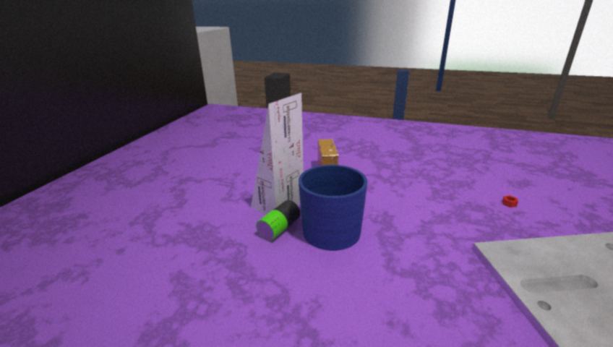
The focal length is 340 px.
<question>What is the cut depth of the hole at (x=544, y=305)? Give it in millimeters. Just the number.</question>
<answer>8</answer>
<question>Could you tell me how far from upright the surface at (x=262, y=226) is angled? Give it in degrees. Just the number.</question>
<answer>0</answer>
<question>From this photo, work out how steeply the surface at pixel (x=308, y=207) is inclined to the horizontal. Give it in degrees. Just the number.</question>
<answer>87</answer>
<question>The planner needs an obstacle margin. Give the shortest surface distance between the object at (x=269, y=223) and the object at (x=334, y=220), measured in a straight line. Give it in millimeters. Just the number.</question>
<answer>8</answer>
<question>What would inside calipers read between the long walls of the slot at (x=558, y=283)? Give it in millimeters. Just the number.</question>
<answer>20</answer>
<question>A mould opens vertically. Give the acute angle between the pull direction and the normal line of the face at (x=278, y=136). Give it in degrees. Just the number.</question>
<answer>90</answer>
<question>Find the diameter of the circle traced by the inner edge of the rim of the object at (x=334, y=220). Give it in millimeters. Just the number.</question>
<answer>82</answer>
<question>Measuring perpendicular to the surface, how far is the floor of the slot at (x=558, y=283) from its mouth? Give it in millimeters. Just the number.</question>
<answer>7</answer>
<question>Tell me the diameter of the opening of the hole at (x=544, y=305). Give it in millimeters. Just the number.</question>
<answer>12</answer>
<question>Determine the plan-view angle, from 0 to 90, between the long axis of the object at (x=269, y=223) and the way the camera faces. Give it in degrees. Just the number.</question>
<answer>35</answer>
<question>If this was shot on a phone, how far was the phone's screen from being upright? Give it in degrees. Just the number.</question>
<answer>28</answer>
